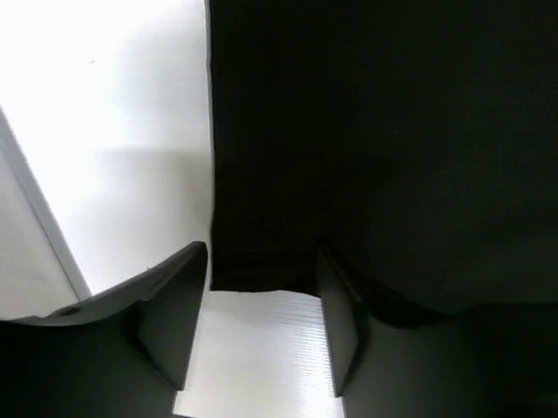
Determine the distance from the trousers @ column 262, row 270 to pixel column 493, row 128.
About 10.5 cm

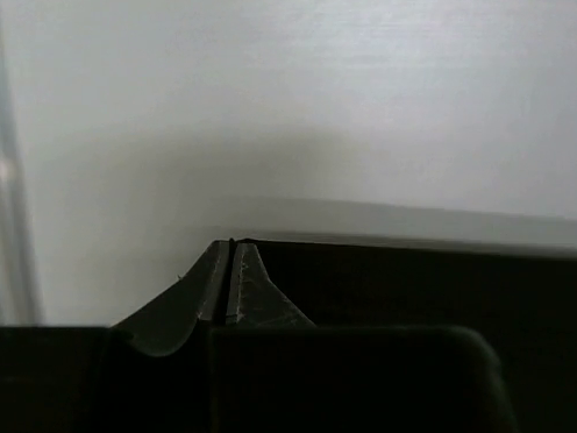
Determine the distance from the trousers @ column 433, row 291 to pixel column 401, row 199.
About 4.0 cm

